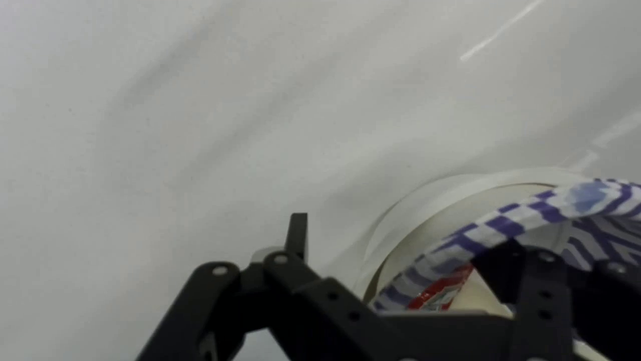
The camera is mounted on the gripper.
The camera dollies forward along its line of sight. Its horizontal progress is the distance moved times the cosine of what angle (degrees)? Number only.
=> 62
